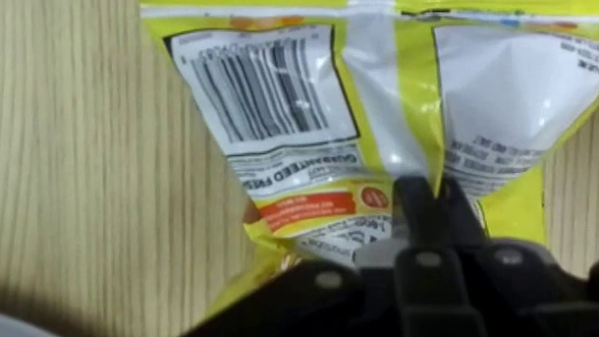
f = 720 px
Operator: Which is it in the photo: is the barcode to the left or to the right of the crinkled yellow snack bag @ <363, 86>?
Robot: left
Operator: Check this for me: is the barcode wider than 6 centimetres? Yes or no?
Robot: No
